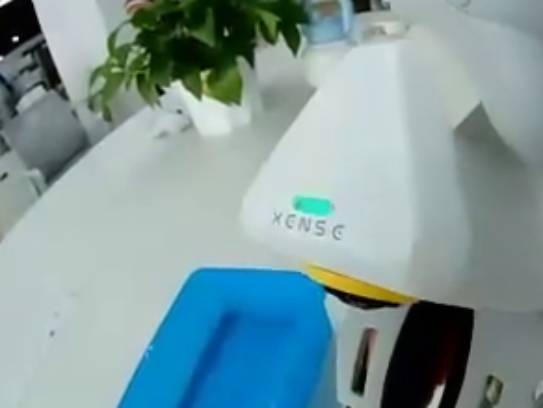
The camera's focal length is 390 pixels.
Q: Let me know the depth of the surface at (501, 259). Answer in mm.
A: 63 millimetres or so.
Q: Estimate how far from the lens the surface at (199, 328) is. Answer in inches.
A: About 12.3 inches from the camera.
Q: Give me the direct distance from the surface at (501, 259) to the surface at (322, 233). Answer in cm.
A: 3.4 centimetres
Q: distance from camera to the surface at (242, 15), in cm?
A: Estimated at 56.9 centimetres.
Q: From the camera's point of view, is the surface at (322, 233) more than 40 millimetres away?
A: yes
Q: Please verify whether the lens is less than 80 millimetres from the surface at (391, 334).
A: no
